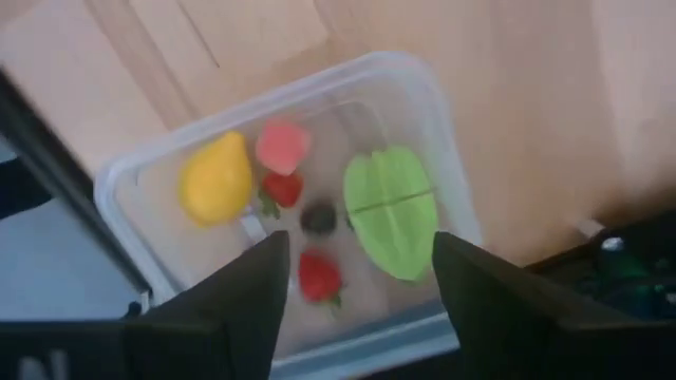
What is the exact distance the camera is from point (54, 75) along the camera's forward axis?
21.4 cm

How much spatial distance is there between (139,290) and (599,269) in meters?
0.34

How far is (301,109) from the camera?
219mm

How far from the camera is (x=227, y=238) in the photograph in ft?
0.85

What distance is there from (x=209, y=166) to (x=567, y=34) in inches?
8.78

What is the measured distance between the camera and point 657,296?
0.21m

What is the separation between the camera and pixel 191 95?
21.7cm

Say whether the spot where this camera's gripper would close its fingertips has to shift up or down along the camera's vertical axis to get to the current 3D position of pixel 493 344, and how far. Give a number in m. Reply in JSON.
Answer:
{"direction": "down", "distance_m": 0.017}

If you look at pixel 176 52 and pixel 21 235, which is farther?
pixel 21 235

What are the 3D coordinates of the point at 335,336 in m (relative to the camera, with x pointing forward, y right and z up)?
(0.289, -0.002, -0.123)

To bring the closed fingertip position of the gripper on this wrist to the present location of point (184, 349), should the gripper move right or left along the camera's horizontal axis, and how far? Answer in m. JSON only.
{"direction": "left", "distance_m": 0.033}

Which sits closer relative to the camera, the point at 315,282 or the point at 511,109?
the point at 511,109

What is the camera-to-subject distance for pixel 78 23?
0.20 m

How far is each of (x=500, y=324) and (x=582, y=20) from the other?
0.21 meters

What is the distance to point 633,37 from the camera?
201 mm

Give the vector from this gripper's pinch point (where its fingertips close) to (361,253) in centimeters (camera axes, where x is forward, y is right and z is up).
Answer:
(15.1, 0.7, -3.0)

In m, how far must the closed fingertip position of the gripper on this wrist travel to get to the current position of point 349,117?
0.13

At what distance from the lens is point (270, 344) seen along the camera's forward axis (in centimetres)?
9.2

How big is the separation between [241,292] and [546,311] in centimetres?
5.8

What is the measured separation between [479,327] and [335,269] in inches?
7.31

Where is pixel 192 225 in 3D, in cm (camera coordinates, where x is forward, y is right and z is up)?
(25.7, -10.8, -2.7)

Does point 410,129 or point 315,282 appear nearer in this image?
point 410,129

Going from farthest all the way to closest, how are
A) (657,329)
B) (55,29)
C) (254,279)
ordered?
1. (55,29)
2. (254,279)
3. (657,329)

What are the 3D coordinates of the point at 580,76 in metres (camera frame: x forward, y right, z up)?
(0.210, 0.149, 0.069)

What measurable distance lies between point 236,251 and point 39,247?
156 millimetres

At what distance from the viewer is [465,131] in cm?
22.3

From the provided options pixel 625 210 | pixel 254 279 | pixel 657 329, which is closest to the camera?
pixel 657 329
